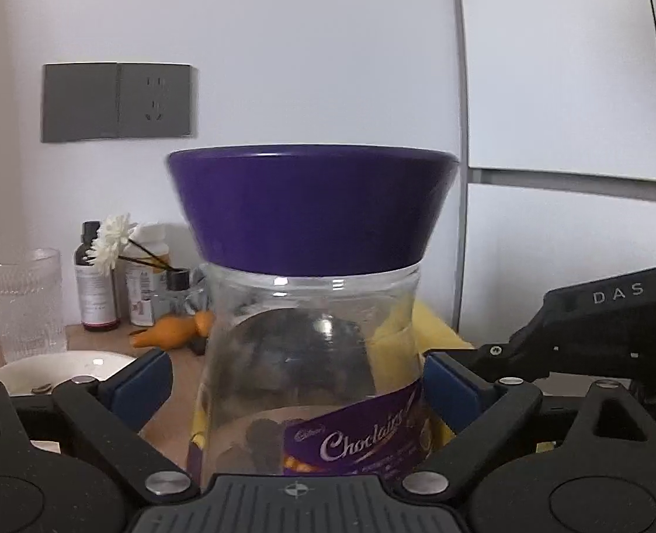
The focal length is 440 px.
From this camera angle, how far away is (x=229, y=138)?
1.592ft

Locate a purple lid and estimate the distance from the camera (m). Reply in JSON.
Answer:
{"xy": [312, 205], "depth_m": 0.107}

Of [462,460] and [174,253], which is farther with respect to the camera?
[174,253]

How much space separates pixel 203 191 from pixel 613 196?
0.586m

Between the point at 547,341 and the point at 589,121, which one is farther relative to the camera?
the point at 589,121

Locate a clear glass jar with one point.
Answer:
(301, 356)

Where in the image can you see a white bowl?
(61, 368)

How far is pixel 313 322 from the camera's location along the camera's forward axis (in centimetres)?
12.4

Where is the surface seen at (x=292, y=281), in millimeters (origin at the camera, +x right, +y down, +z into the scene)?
(-9, 4, 119)

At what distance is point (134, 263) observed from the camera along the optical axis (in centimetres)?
40.7

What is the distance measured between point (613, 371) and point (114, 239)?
37.6 centimetres

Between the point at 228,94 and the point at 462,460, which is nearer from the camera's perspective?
the point at 462,460

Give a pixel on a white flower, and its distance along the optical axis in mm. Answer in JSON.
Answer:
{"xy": [114, 240], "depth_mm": 357}

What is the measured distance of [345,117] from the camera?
1.859ft

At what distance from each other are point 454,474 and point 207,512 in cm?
4.0

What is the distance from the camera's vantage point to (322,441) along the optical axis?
0.125m

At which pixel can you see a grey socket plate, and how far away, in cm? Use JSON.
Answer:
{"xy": [118, 103], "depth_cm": 40.1}

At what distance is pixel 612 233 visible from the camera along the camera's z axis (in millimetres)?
502

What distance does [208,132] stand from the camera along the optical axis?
46.9 cm

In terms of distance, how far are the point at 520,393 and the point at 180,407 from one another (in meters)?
0.246

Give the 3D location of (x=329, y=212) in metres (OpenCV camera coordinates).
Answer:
(0.000, -0.013, 0.108)

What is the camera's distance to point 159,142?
1.440 feet

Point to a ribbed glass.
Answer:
[23,304]
